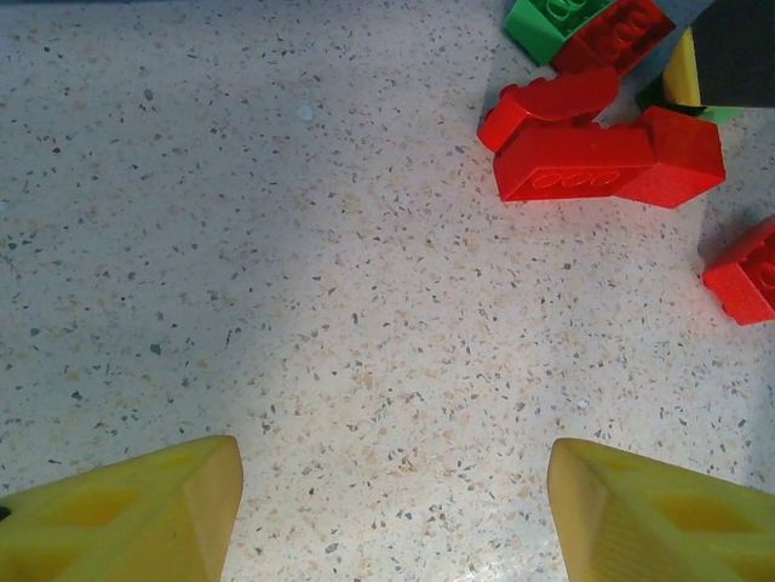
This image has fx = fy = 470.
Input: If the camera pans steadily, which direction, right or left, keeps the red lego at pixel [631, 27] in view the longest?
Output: right
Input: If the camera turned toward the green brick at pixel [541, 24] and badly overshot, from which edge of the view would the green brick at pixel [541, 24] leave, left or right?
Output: left
